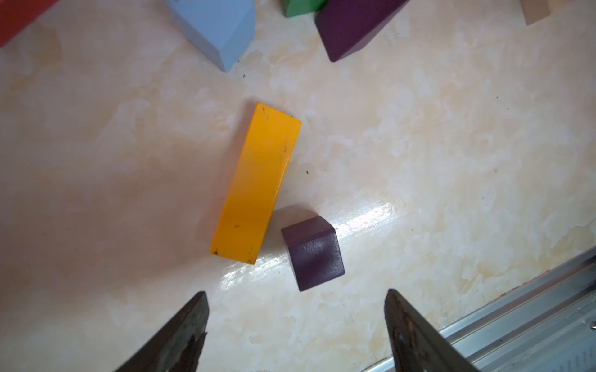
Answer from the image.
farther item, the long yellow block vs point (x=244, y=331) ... point (x=244, y=331)
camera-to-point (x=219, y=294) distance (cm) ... 15
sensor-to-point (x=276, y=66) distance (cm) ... 14
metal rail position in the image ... (x=515, y=306)
